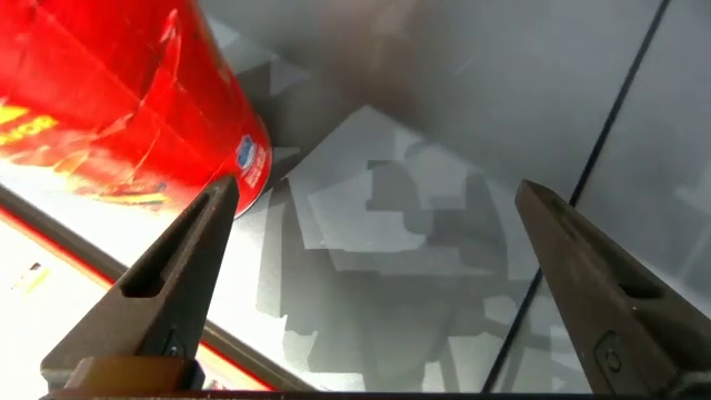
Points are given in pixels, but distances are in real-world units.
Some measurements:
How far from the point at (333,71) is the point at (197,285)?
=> That's roughly 14cm.
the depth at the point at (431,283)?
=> Maybe 17cm.
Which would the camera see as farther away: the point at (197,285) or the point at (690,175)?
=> The point at (690,175) sits farther back.
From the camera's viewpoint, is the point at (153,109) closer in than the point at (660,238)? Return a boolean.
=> true
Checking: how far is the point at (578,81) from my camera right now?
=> Estimated at 21cm.
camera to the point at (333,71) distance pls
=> About 20cm from the camera.
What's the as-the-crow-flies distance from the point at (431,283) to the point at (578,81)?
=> Around 14cm.
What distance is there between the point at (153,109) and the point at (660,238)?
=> That's roughly 23cm.
